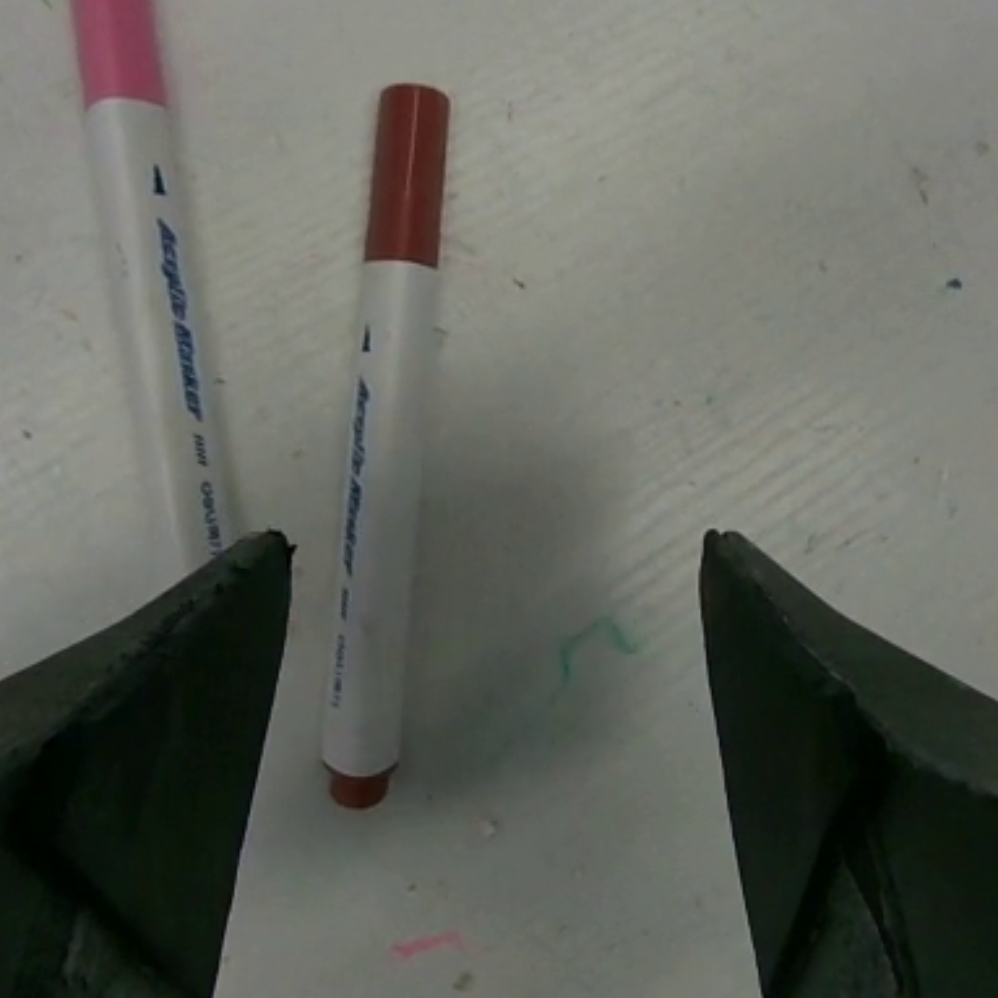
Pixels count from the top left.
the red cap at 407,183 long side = 3cm.
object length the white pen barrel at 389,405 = 9cm.
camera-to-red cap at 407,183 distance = 17cm.
